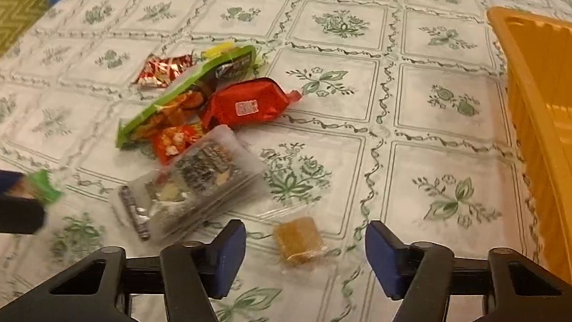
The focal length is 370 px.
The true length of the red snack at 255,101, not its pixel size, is 5.9 cm.
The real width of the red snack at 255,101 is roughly 2.6 cm.
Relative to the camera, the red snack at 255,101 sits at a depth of 21.9 cm.
